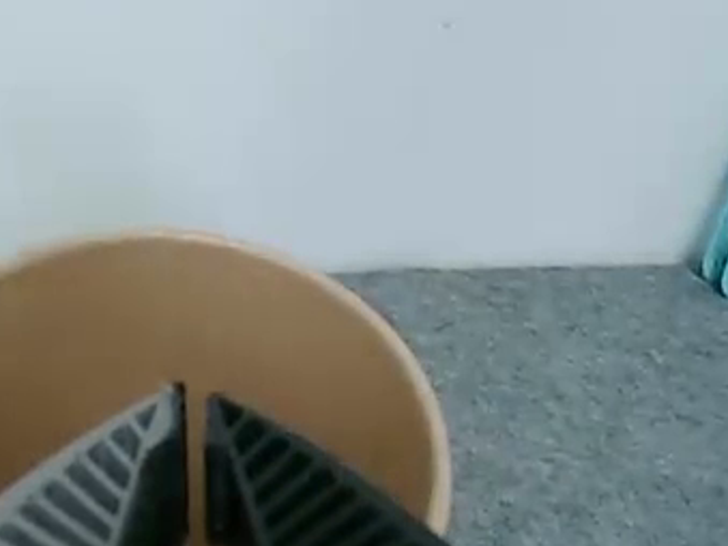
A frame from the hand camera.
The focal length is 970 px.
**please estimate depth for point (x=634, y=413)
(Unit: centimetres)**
50.3 cm

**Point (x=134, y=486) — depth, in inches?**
4.1 in

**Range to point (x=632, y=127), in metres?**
0.545 m

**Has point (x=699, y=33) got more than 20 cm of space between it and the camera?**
Yes

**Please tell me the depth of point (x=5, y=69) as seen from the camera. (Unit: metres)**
0.410 m

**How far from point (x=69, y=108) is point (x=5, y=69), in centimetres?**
3.3 cm

